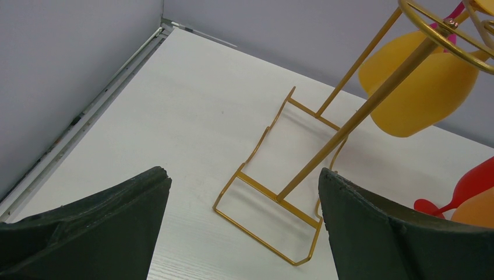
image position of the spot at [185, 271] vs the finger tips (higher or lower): lower
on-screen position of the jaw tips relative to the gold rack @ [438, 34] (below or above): below
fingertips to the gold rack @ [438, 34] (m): 0.164
